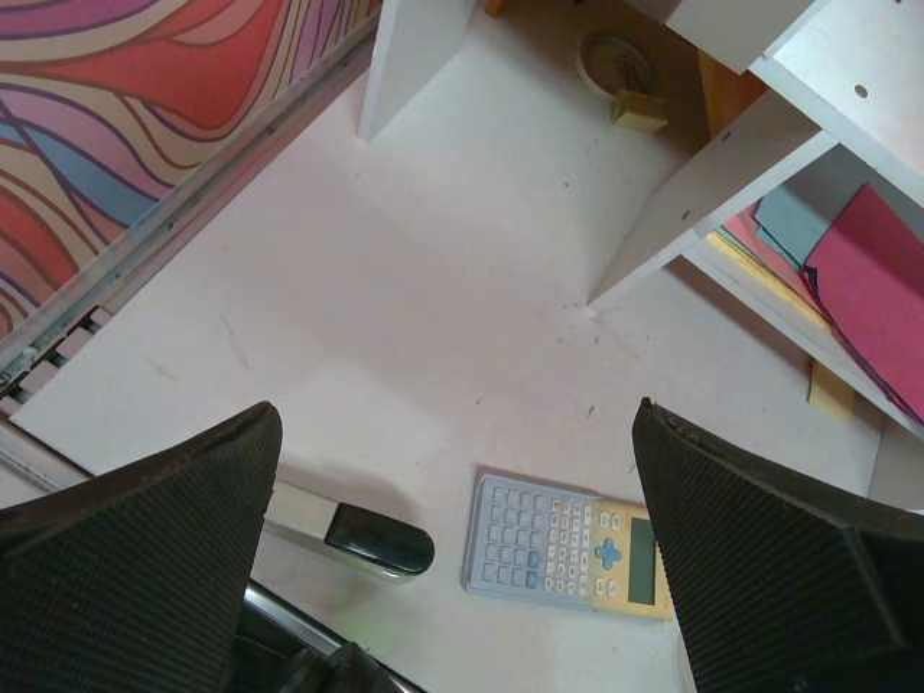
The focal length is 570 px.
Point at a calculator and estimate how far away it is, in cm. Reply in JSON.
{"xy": [550, 545], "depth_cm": 40.2}
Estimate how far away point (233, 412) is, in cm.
38.3
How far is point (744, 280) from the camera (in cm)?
38.8
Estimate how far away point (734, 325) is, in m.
0.541
